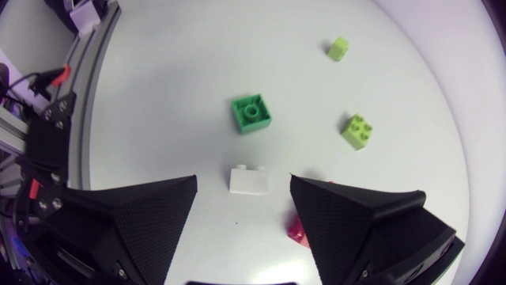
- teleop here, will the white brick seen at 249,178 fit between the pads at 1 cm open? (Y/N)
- N
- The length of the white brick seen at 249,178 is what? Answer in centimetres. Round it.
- 3 cm
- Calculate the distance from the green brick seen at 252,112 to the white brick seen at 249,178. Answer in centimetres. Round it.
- 7 cm
